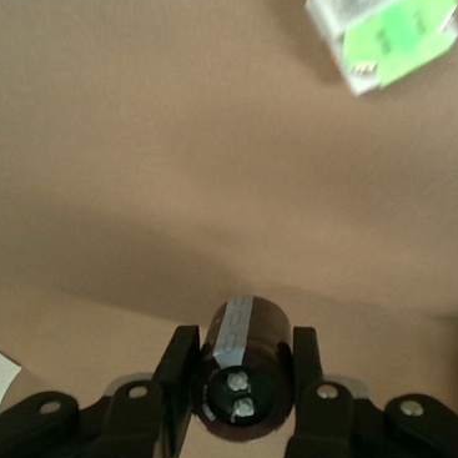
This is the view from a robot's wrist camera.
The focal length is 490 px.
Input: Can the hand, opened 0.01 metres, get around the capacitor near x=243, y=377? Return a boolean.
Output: false
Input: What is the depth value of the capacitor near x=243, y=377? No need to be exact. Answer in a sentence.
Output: The camera sees the capacitor near x=243, y=377 at a depth of 0.14 metres.
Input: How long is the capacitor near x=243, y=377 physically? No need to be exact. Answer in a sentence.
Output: End to end, the capacitor near x=243, y=377 spans about 0.05 metres.
